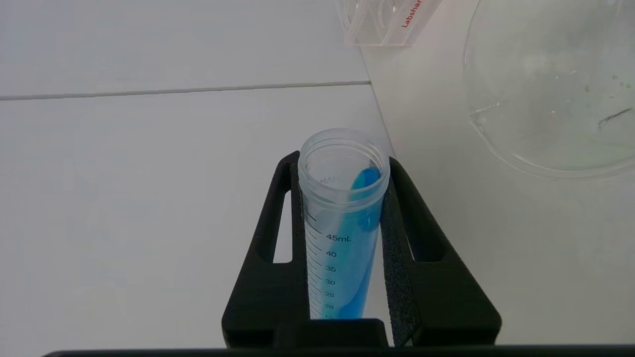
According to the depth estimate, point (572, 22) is 187 mm from the camera.
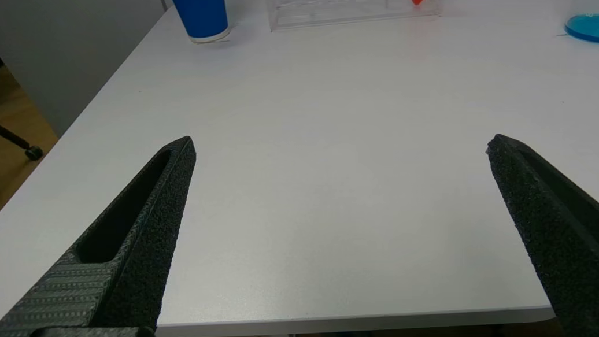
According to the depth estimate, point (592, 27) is 399 mm from the camera.
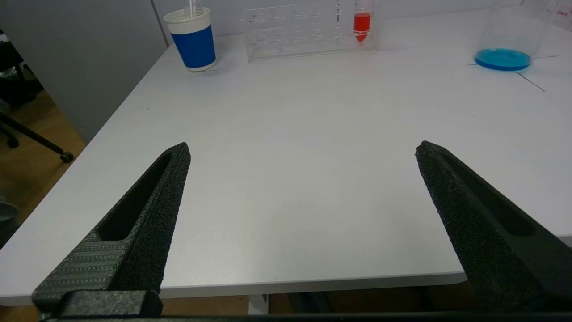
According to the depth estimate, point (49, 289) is 62 mm from the camera.
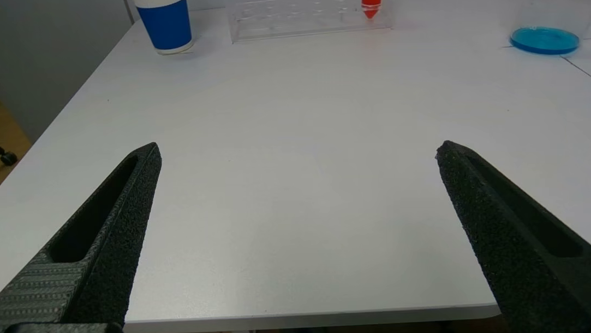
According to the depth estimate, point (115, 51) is 541 mm from the camera.
